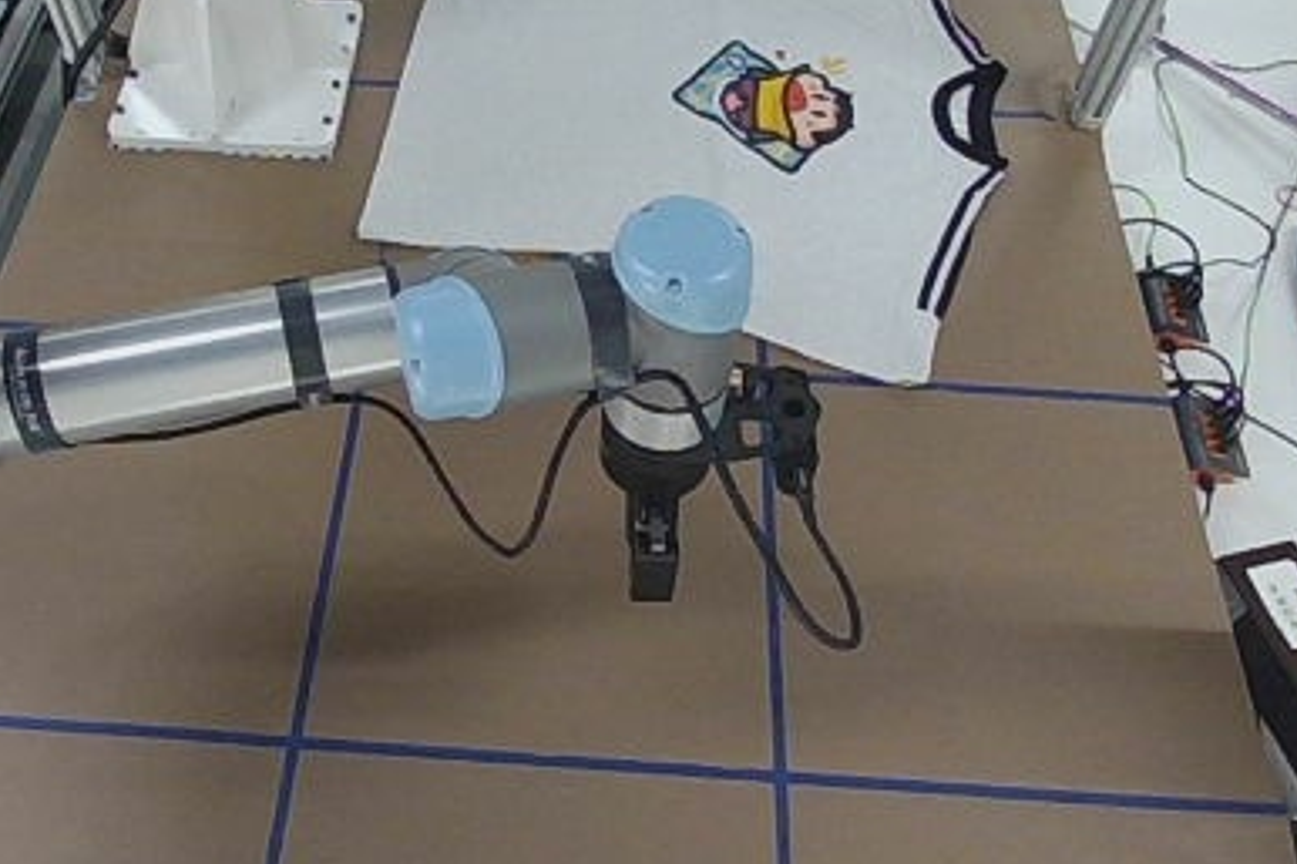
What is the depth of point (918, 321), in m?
1.264
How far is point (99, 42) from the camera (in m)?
1.423
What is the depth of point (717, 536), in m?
1.135
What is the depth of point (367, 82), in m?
1.483
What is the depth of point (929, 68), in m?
1.499
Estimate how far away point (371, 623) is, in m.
1.087
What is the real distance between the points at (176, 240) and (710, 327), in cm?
85.0
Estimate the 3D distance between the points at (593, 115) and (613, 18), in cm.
18.0
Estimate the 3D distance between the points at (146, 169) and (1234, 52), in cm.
143.3
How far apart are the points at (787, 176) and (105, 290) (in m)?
0.752
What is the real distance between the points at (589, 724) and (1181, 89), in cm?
121.2
